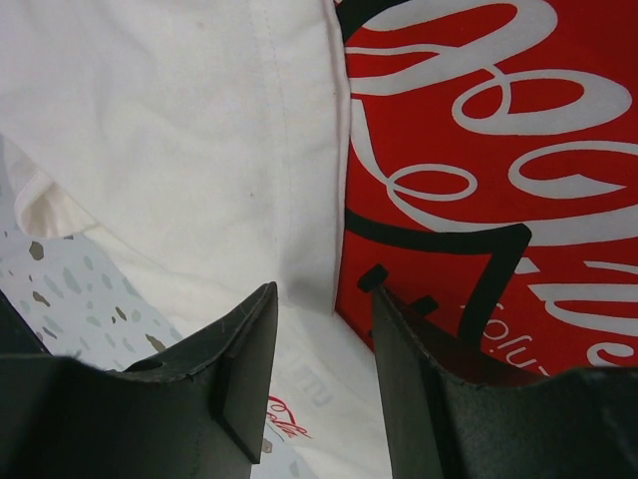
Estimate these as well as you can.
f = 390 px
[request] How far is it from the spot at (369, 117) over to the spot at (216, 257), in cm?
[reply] 9.1 centimetres
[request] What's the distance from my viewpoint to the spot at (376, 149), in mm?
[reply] 127 millimetres
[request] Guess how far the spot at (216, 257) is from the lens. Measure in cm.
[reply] 17.2 centimetres
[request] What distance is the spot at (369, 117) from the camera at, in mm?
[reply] 124 millimetres
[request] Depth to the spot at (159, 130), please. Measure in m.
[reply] 0.156 metres
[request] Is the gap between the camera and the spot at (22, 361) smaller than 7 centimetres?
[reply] yes
